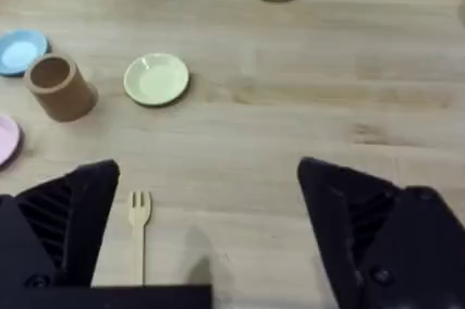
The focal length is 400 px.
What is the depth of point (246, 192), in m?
0.416
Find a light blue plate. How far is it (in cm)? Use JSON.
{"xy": [20, 46], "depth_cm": 53.6}
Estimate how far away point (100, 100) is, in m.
0.488
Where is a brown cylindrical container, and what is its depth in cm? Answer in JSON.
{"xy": [59, 86], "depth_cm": 42.7}
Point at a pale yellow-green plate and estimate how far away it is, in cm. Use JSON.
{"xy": [155, 81], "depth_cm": 49.4}
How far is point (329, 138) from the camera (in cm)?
44.3
